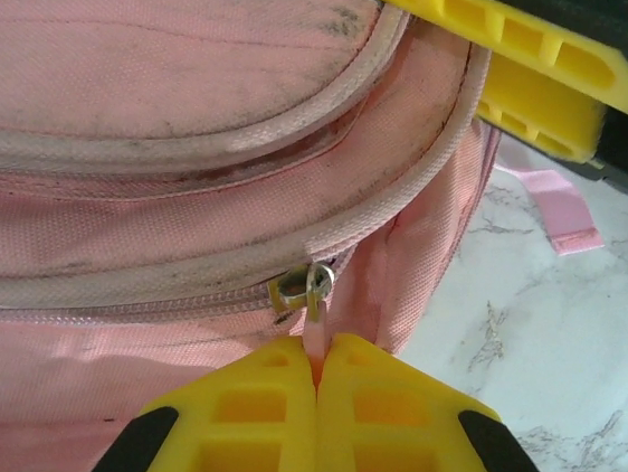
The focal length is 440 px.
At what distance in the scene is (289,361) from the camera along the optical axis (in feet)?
0.263

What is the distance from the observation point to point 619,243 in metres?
0.279

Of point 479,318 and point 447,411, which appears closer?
point 447,411

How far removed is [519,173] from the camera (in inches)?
10.48

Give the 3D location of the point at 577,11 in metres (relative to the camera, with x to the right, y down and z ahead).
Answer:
(0.037, -0.031, 0.060)

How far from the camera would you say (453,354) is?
0.253 meters

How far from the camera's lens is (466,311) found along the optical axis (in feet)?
0.840

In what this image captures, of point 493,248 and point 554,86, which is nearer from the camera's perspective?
point 554,86

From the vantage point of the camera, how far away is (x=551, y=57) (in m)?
0.071

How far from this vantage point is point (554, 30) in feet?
0.211

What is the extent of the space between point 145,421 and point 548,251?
267 millimetres

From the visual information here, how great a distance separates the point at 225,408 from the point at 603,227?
0.290m

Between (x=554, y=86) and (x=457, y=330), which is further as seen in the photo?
(x=457, y=330)

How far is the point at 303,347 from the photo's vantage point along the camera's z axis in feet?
0.280

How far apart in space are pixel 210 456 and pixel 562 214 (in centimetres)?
27.5

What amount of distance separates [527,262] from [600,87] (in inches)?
8.53

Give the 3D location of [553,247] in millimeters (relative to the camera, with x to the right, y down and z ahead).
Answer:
(149, 7, 270)

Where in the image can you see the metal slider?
[296,291]
